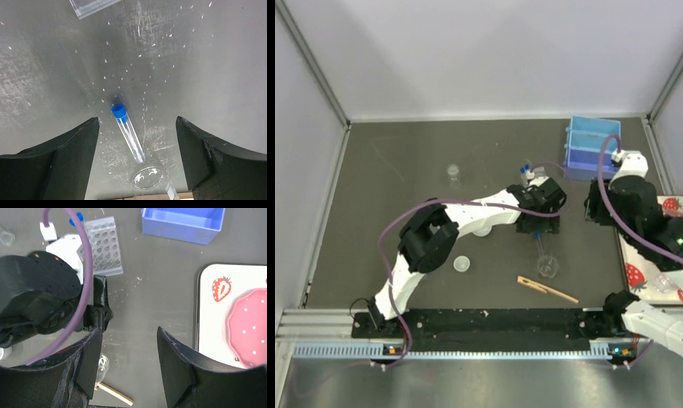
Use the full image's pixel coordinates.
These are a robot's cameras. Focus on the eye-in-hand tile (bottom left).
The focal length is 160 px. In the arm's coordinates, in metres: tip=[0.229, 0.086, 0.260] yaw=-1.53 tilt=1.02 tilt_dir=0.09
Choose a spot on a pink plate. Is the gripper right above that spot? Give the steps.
Pink plate: pixel (250, 333)
Going straight down, the gripper lands at: (137, 332)
Gap right in the picture ~ 0.261 m
Gap up in the picture ~ -0.001 m
Picture right, in the arm's axes = (cos(yaw), sin(yaw)) = (cos(-1.53), sin(-1.53)) = (0.041, -0.999)
Picture up, in the arm's axes = (-sin(yaw), cos(yaw)) = (0.999, 0.041)
Move = gap right * picture right + gap up * picture up = 0.261 * (0.041, -0.999) + (-0.001) * (0.999, 0.041) = (0.010, -0.261) m
New position = tip + move = (0.229, 0.086) + (0.010, -0.261) = (0.239, -0.175) m
Distance to move = sqrt(0.010**2 + (-0.261)**2) = 0.261 m
Lined up (within 0.02 m)? 0.261 >= 0.02, so no
